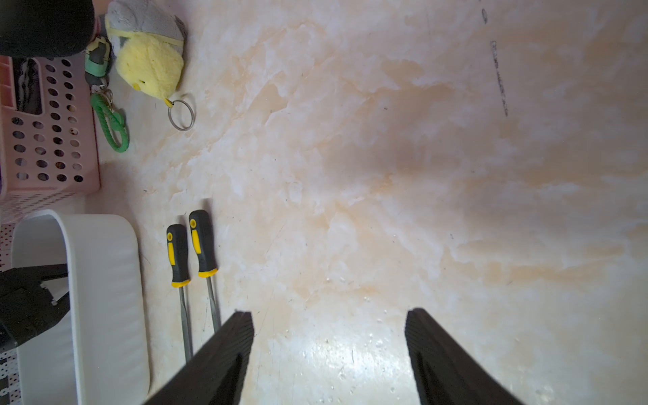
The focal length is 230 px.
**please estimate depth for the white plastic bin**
22.4 cm.

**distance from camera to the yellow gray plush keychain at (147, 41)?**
20.4 cm.

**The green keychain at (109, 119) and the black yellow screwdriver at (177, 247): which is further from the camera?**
The green keychain.

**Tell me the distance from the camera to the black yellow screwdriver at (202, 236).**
21.8 cm.

